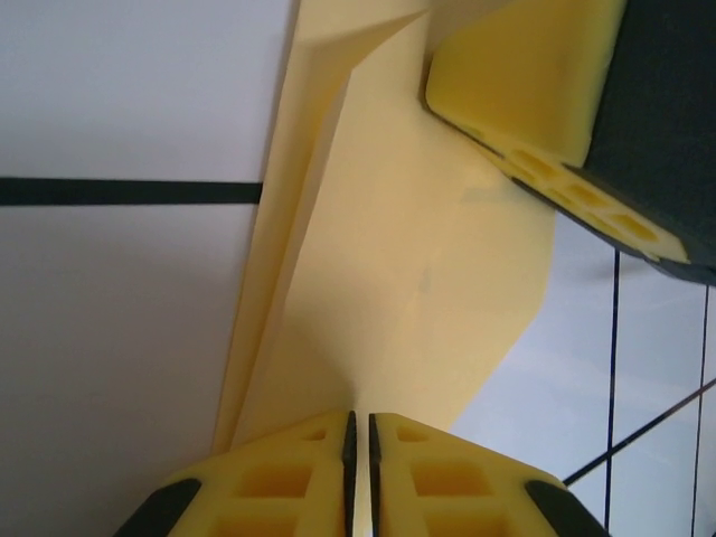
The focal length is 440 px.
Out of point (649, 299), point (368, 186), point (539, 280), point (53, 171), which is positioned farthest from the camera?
point (649, 299)

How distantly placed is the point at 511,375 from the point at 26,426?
0.12 metres

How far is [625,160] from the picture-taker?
0.07 meters

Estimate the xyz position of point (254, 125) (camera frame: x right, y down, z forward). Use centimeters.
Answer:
(-1.8, -2.6, 8.0)

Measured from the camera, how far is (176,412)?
76 mm

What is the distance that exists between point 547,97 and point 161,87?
0.211 ft

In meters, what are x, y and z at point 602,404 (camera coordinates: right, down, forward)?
(0.093, 0.050, 0.166)

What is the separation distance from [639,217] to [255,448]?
79mm

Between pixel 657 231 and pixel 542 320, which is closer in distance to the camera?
pixel 657 231

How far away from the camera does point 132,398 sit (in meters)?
0.07

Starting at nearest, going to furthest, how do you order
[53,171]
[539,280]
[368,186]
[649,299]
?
[53,171] → [368,186] → [539,280] → [649,299]

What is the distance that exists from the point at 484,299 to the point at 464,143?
1.64 inches

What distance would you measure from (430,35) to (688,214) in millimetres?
64

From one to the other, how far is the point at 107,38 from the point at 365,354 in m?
0.07

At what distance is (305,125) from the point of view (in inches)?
3.36

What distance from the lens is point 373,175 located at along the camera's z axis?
0.310 ft

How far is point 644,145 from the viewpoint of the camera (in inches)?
2.79

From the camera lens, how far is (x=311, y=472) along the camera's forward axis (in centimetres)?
6.8

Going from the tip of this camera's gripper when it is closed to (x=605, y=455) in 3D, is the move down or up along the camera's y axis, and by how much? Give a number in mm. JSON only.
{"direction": "down", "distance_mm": 38}

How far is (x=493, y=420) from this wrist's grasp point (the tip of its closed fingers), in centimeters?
5.2

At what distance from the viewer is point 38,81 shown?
0.06 metres

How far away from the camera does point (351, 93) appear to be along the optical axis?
0.292 ft

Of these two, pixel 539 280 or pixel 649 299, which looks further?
pixel 649 299

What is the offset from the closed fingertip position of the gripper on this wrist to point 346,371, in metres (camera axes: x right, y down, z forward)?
(-0.003, -0.013, 0.001)

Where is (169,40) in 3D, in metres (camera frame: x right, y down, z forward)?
(-0.030, -0.037, 0.070)

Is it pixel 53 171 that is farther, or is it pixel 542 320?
pixel 542 320

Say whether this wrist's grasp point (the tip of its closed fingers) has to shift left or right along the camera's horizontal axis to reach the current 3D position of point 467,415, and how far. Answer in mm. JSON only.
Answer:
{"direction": "right", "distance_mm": 29}
